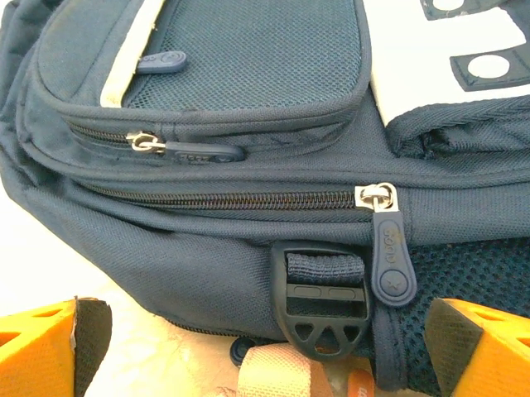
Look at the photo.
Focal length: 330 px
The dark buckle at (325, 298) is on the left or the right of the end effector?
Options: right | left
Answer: right
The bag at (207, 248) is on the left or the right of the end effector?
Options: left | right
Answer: left
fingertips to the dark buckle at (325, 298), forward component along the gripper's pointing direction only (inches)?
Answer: 0.4 inches
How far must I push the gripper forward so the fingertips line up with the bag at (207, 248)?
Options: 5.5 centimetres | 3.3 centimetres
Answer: 3.3 centimetres
